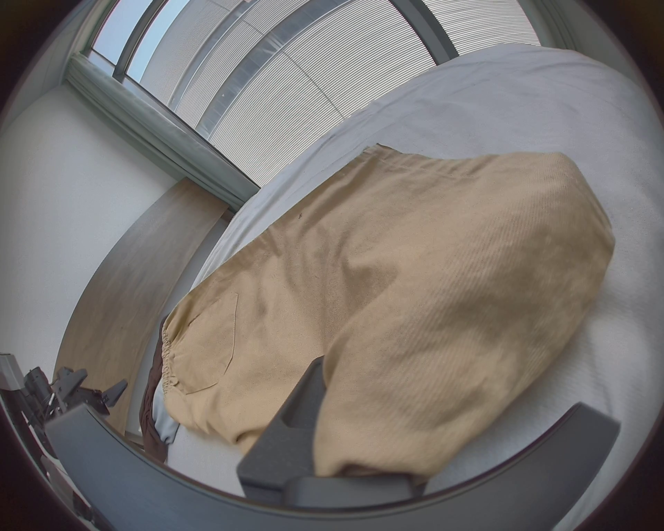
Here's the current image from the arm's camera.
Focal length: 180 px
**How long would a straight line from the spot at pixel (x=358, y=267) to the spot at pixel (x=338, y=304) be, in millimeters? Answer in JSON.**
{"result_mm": 26}

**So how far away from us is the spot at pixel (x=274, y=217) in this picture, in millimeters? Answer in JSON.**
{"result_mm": 354}

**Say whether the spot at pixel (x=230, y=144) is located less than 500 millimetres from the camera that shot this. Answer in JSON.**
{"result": false}

